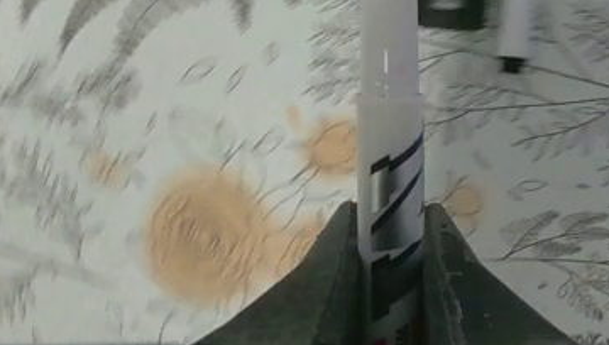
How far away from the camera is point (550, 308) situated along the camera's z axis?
0.231 m

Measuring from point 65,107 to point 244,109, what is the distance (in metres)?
0.065

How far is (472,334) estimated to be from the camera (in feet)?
0.265

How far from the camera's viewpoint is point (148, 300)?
264 mm

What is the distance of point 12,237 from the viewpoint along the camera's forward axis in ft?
0.901

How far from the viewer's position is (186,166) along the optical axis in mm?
258

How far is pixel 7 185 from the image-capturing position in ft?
0.899

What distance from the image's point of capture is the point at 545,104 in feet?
0.747

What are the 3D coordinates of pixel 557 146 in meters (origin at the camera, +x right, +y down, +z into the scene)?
(0.082, -0.008, 0.228)

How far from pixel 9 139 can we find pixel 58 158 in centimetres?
2.0

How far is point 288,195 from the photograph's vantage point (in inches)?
9.84

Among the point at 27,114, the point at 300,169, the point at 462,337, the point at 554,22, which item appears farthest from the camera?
the point at 27,114

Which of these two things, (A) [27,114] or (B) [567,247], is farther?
(A) [27,114]

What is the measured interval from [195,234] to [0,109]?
0.084 meters

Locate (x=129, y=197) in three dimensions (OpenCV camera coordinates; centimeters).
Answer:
(-5.9, 0.8, 26.3)

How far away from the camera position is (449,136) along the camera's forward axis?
236mm

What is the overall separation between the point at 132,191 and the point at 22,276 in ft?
0.168

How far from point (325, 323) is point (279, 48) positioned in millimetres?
172

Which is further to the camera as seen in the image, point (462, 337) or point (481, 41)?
point (481, 41)

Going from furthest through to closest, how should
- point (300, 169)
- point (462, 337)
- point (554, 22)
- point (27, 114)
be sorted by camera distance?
1. point (27, 114)
2. point (300, 169)
3. point (554, 22)
4. point (462, 337)

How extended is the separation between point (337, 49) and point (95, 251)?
11.0cm

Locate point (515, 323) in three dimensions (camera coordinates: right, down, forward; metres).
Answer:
(0.025, 0.018, 0.084)

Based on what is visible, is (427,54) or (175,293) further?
(175,293)
